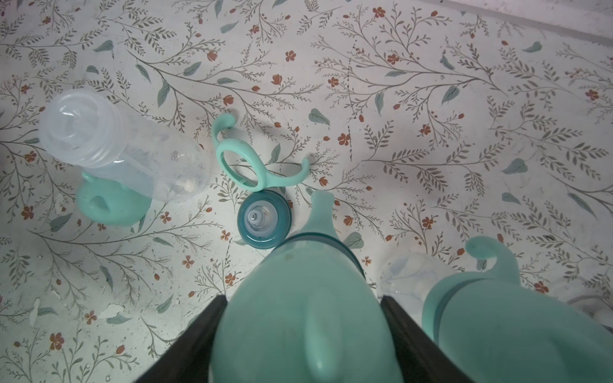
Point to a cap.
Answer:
[308, 331]

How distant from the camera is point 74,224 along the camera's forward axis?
0.943 ft

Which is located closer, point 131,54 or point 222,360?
point 222,360

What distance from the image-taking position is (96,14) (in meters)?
0.35

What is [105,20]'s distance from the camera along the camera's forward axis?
0.34 m

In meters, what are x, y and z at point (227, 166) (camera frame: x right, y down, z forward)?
(-0.098, -0.026, 0.275)

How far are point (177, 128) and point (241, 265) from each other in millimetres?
199

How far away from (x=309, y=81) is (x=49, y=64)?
40.8 centimetres

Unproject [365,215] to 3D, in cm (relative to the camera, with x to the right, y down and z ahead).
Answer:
(7.7, 3.3, 27.0)

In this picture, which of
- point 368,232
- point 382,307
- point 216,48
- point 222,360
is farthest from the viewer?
point 216,48

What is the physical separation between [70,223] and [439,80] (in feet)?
1.75

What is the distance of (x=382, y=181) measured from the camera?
276mm

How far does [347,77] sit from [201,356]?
12.65 inches

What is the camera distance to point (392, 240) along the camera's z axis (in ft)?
0.86

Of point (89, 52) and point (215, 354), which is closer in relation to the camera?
point (215, 354)

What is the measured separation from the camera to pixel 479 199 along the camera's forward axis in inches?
10.50

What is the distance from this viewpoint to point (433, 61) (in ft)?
0.99

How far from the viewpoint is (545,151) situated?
0.896 feet
